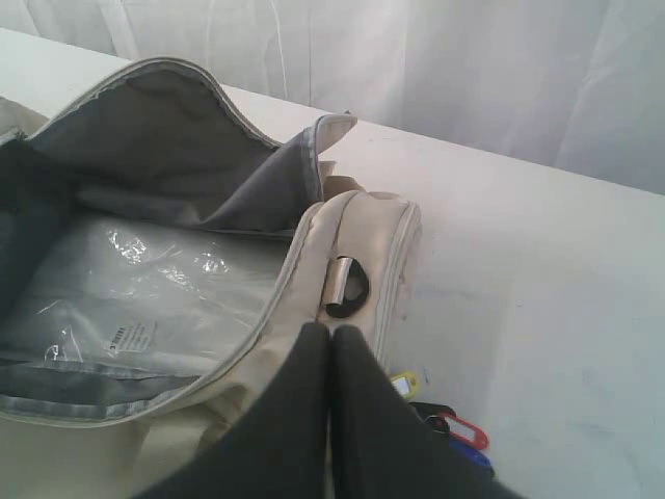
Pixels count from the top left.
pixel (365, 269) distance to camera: 0.386 m
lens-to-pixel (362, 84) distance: 0.811 m
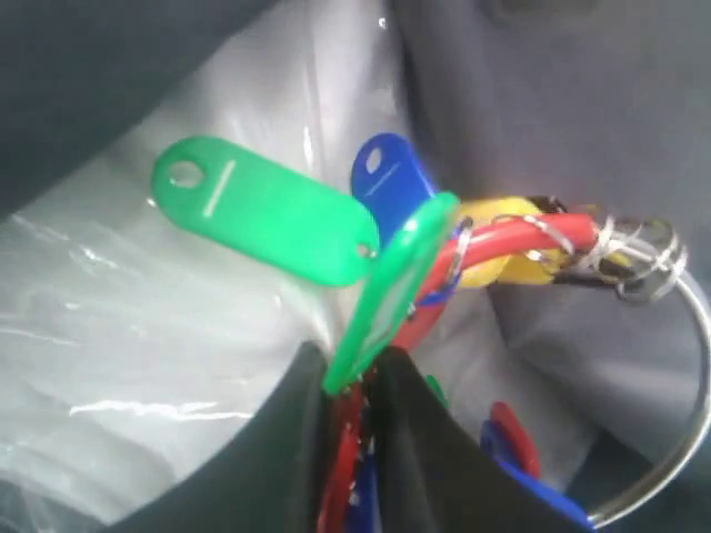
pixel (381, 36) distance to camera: 0.184 m
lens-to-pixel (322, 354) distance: 0.109 m
